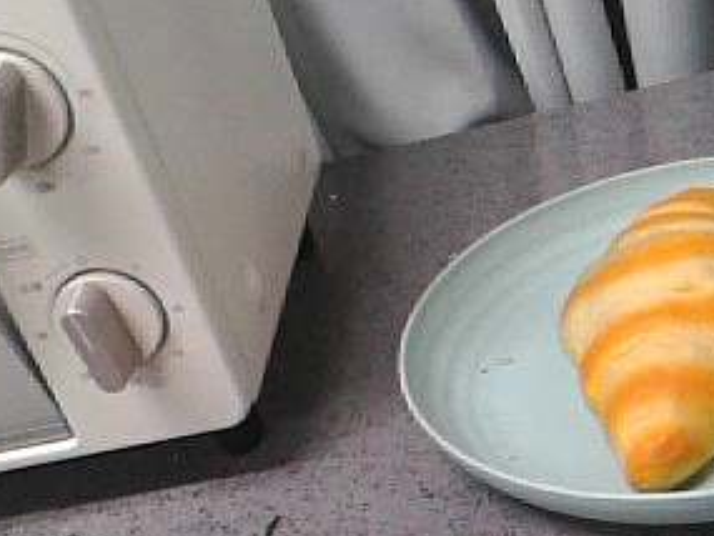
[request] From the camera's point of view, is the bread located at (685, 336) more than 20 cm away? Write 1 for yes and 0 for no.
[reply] 1
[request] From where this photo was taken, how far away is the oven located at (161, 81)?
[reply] The depth is 40.9 cm.
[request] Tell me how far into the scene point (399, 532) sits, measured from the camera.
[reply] Approximately 38.7 cm.
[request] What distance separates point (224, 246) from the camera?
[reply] Close to 43.1 cm.
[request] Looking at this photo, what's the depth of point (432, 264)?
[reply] About 53.5 cm.
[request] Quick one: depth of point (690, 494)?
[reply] I'd estimate 32.1 cm.
